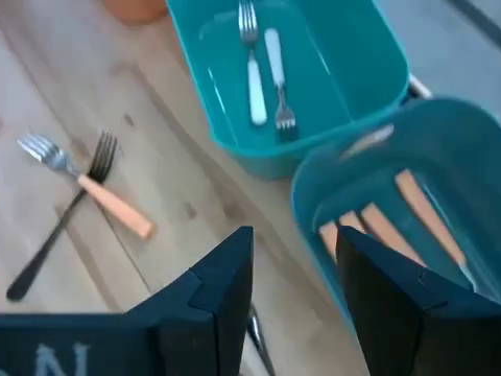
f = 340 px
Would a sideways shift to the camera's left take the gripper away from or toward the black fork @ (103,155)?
Toward.
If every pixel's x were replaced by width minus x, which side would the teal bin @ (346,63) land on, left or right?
Left.
